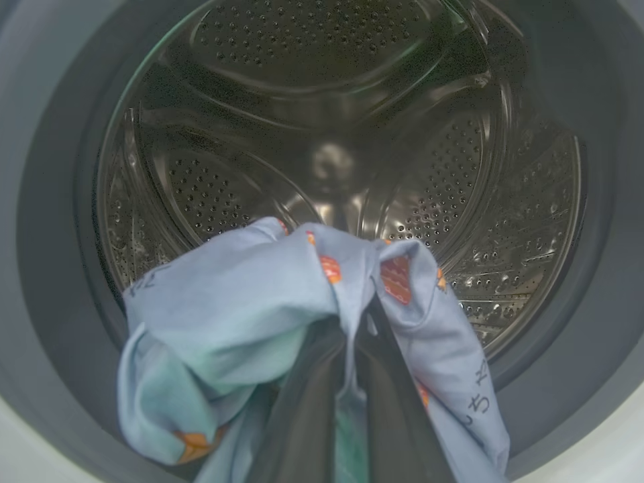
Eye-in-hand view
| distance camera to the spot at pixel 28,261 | 124 mm |
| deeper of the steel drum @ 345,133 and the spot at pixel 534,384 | the steel drum @ 345,133 |
